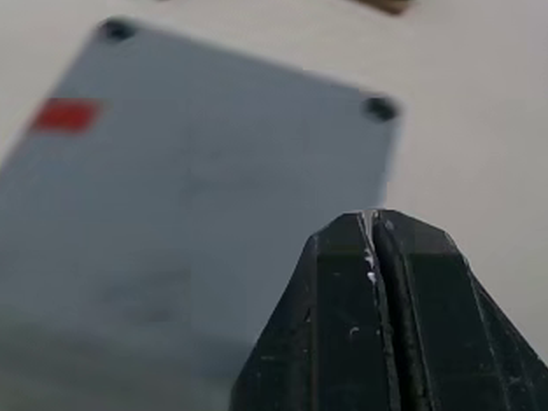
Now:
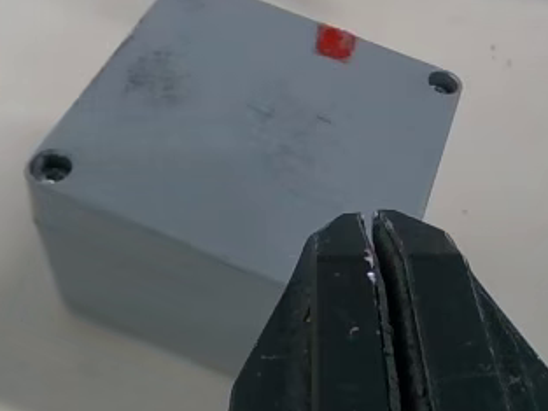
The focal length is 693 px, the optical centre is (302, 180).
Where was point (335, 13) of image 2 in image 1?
[293, 57]
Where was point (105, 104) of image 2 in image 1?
[27, 180]
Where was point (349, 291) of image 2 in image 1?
on the gripper
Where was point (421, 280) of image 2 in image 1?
on the gripper
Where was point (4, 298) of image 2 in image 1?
out of view
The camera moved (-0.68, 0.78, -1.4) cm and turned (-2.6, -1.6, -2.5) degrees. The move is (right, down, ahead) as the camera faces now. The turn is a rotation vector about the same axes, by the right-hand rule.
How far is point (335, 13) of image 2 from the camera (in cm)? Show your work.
Same point in image 1: (293, 57)
Lens distortion: small
Corrected for the turn = (293, 57) rotated by (2.6, 1.6, 2.5) degrees = (318, 24)
Parallax in x = 318 - 335 = -17 px
Pixels from centre = 318 - 302 = 16 px
Depth = (focal length * move right - pixels from centre * move ahead) / parallax = (693 * (-0.68) - 16 * (-1.4)) / (-17) = (-471.24 - (-22.4)) / (-17) = -448.84 / (-17) = 26.4 cm
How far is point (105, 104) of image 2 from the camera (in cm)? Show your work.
Same point in image 1: (27, 180)
Lens distortion: small
Corrected for the turn = (27, 180) rotated by (2.6, 1.6, 2.5) degrees = (50, 137)
Parallax in x = 50 - 105 = -55 px
Pixels from centre = 50 - 302 = -252 px
Depth = (focal length * move right - pixels from centre * move ahead) / parallax = (693 * (-0.68) - (-252) * (-1.4)) / (-55) = (-471.24 - 352.8) / (-55) = -824.04 / (-55) = 15.0 cm
